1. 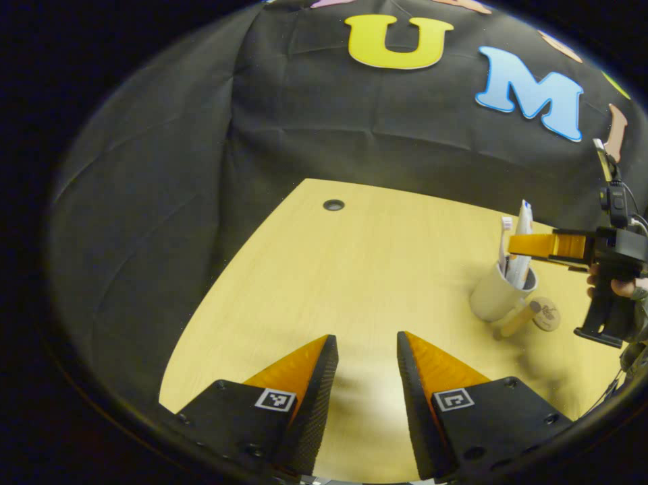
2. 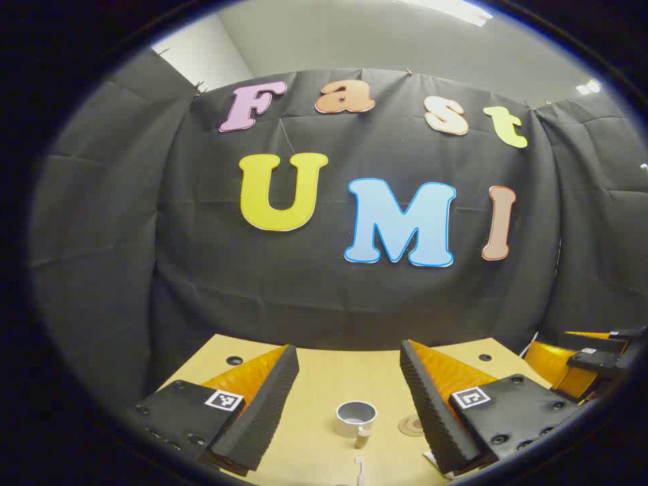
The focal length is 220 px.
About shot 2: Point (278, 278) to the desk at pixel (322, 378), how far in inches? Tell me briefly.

Approximately 17.0 inches.

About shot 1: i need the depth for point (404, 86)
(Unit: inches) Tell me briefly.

Around 17.8 inches.

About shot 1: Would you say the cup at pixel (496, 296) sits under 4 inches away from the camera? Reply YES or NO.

NO

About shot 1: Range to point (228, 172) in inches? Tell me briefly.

33.6 inches or so.

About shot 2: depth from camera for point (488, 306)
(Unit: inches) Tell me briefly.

It's 27.2 inches away.

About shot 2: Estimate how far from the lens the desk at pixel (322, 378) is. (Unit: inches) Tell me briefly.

It's about 22.3 inches away.

